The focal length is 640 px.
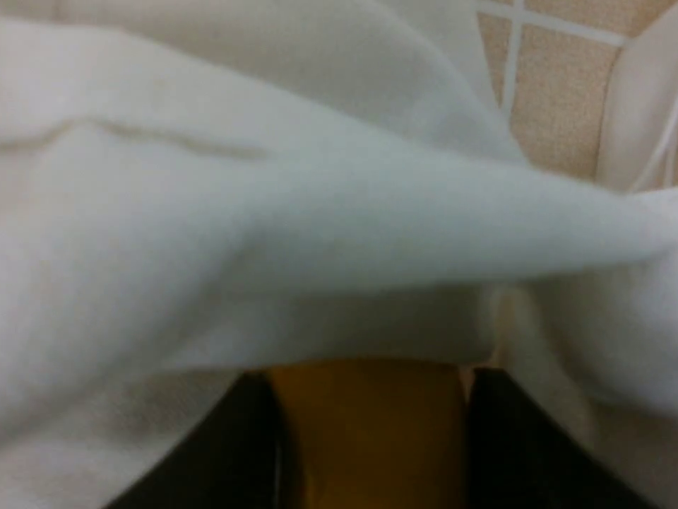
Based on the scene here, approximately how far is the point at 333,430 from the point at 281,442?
0.012 meters

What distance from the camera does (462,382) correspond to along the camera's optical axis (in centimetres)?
11.4

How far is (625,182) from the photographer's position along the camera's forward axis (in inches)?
6.90

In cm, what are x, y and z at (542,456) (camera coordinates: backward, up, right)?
(-8.4, -2.7, 2.7)

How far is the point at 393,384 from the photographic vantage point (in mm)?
106

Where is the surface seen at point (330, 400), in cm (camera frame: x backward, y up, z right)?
(-10.6, -2.4, -0.1)

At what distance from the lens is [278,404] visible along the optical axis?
11.0 cm

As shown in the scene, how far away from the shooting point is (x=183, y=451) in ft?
0.287

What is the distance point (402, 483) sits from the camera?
99mm

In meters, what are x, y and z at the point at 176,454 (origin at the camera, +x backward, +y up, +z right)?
(-0.087, -0.027, -0.022)

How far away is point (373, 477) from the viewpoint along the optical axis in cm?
9.9

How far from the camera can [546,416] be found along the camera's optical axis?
95 mm

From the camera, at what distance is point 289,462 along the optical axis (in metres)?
0.106

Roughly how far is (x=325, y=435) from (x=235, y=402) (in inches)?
0.61
